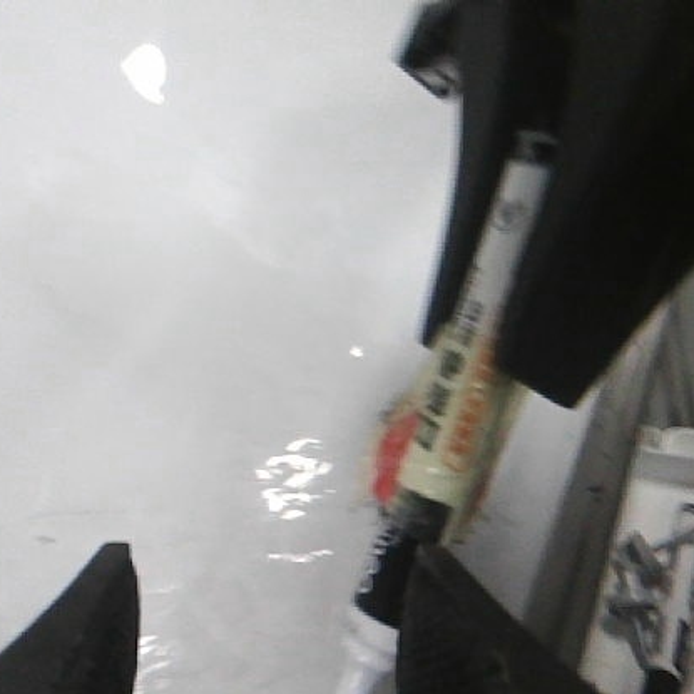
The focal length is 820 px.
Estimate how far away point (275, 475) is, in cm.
25.3
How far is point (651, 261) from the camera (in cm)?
14.9
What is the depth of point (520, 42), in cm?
16.2
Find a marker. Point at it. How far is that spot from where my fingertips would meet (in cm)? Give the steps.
Where the fingertips would meet: at (267, 602), depth ≈ 11.6 cm
Marker: at (464, 397), depth ≈ 15.8 cm
Ahead = object depth − fingertip depth = 15.8 − 11.6 = 4.2 cm
Right of the fingertips ≈ 3.7 cm
Down from the fingertips ≈ -2.7 cm
Straight-line distance = √(ahead² + right² + down²) = √(4.2² + 3.7² + (-2.7)²) = 6.2 cm
